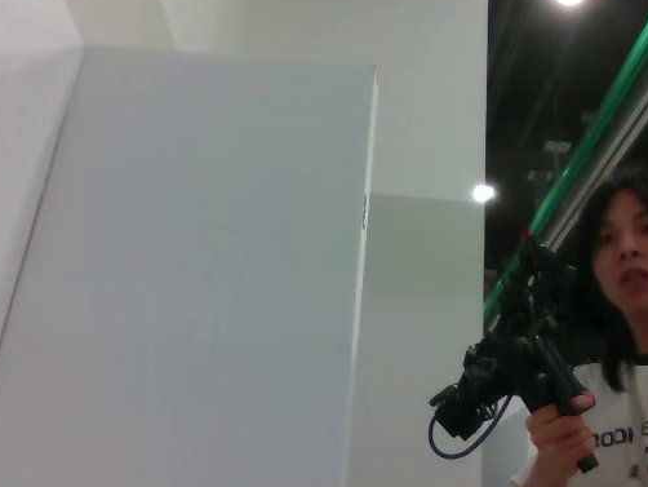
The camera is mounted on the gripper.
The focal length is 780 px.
[INFO] camera depth of the person at (638,308): 43.3 inches
[INFO] distance the person at (638,308) to the surface at (622,466): 8.5 inches
[INFO] depth of the surface at (218,421): 33.9 inches
[INFO] the surface at (128,466) camera depth: 33.1 inches
[INFO] depth reading for the surface at (79,342): 35.1 inches
[INFO] the surface at (622,466)-to-surface at (455,249) depth gap: 39.9 inches
[INFO] depth reading for the surface at (149,331): 35.4 inches
